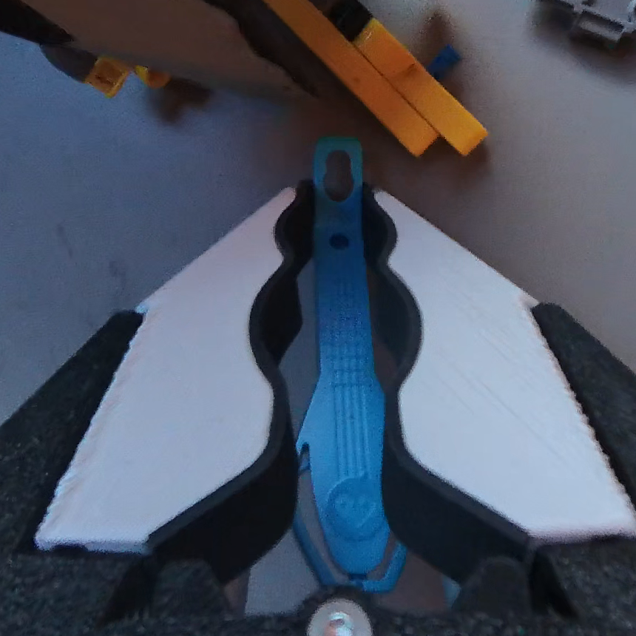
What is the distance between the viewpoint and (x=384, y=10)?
142 millimetres

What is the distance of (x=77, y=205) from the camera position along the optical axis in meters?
0.172

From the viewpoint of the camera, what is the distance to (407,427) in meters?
0.077

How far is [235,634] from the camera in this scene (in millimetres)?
55

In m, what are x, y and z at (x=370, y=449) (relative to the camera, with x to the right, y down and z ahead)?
(0.011, 0.026, 0.127)

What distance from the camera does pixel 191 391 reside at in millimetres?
83

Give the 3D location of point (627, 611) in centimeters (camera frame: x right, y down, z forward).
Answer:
(3.0, 2.8, 5.9)

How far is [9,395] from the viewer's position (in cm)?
18.9

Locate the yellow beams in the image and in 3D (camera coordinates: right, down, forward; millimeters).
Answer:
(433, 115), at (28, -49, 136)

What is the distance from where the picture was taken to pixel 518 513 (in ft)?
0.222

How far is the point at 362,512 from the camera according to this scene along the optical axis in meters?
0.121
